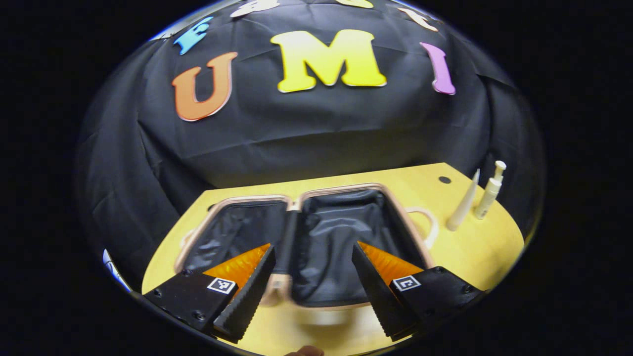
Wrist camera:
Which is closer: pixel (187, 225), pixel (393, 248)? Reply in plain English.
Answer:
Between pixel (187, 225) and pixel (393, 248), the one more in the foreground is pixel (393, 248).
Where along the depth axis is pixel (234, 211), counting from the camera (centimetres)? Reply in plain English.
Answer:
The distance from the camera to pixel (234, 211) is 36.9 cm.
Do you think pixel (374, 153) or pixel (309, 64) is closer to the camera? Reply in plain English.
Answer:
The nearer to the camera, of pixel (374, 153) and pixel (309, 64), is pixel (309, 64).
